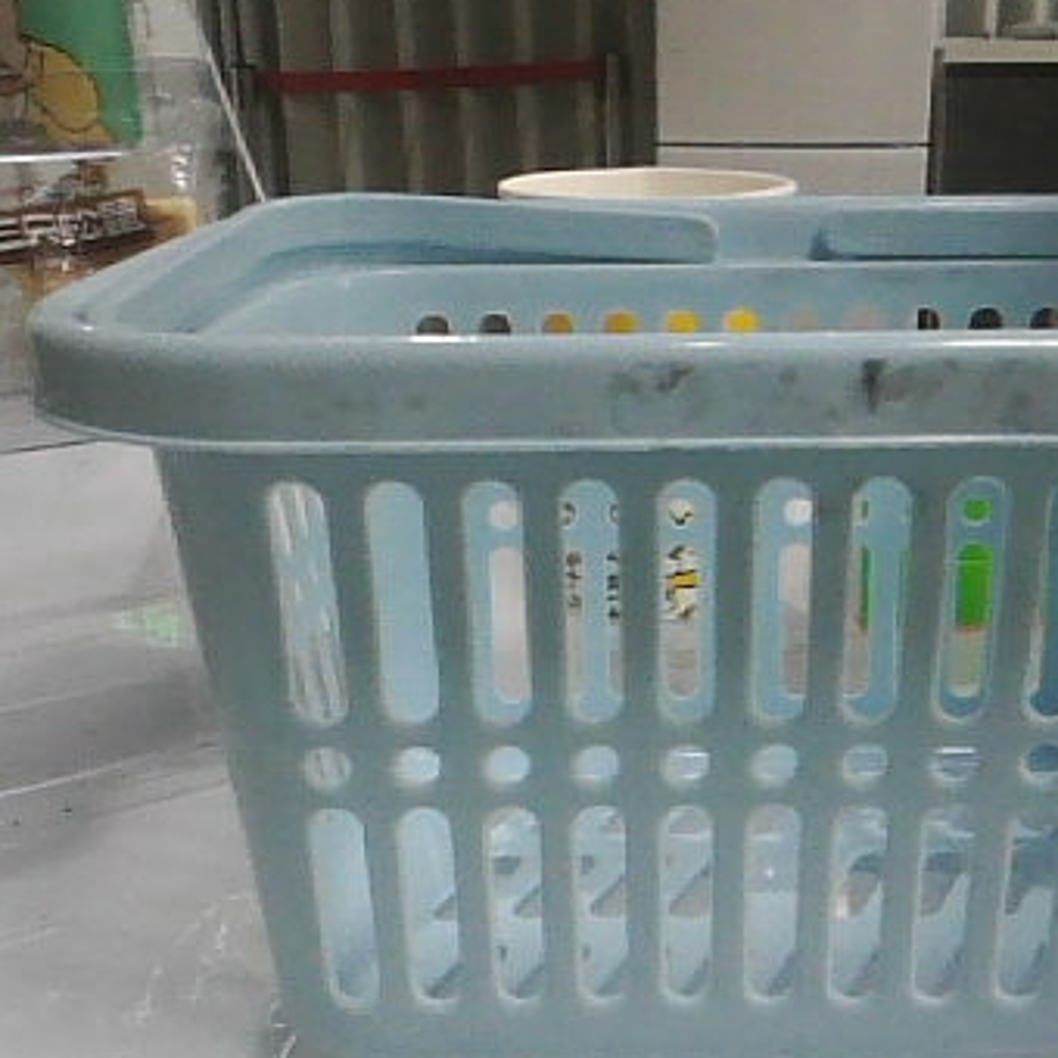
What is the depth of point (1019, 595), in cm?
30.6
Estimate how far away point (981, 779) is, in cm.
32.6
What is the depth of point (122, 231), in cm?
56.5
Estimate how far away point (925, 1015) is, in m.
0.354
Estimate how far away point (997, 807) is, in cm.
32.8
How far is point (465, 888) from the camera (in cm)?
34.0
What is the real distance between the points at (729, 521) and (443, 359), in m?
0.065
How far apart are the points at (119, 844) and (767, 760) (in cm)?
25.1
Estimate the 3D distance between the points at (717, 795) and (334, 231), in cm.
23.9
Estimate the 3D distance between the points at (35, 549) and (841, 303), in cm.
46.0
